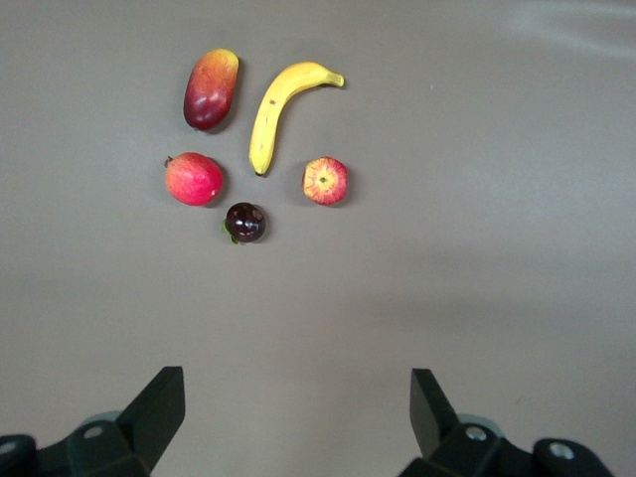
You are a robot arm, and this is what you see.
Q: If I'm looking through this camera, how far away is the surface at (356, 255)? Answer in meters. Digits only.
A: 0.617
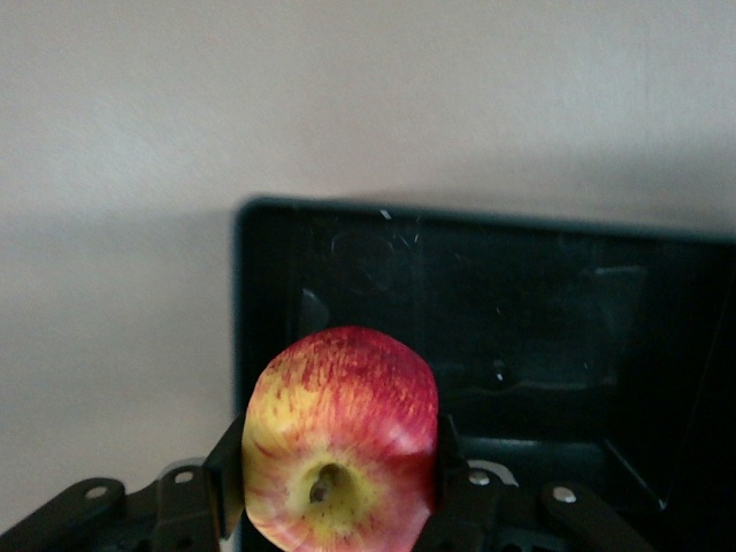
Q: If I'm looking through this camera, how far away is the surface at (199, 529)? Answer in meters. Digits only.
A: 0.087
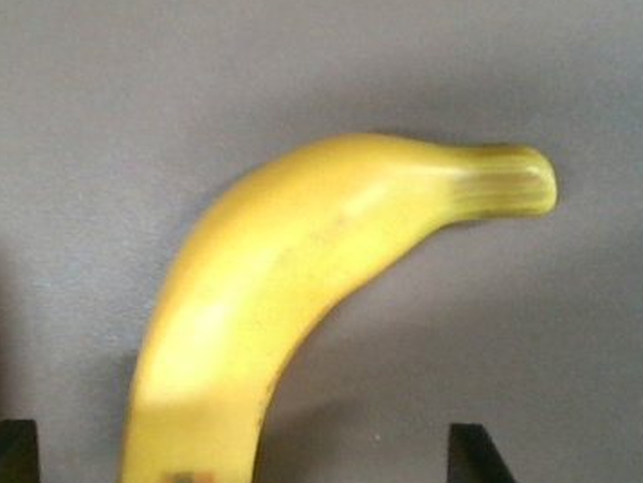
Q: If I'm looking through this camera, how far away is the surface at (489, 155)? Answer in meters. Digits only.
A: 0.165
